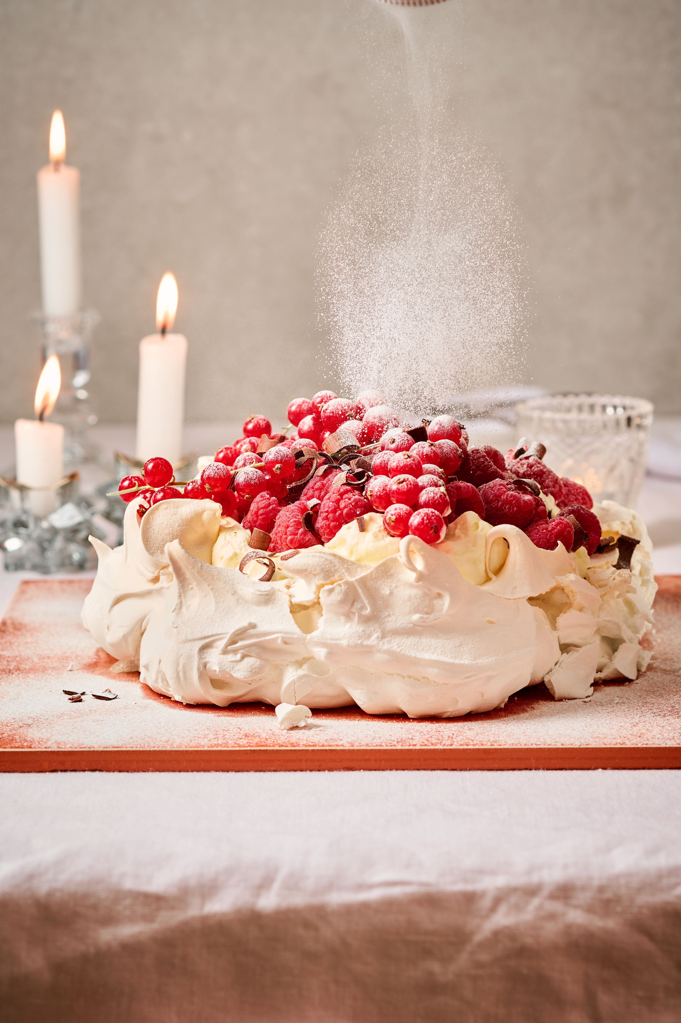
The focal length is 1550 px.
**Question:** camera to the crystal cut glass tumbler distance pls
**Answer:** 844 millimeters

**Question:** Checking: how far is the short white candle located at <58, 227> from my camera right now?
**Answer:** 926 millimeters

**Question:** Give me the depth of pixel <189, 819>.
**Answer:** 567 millimeters

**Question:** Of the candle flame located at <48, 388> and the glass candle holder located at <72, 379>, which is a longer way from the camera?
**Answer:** the glass candle holder

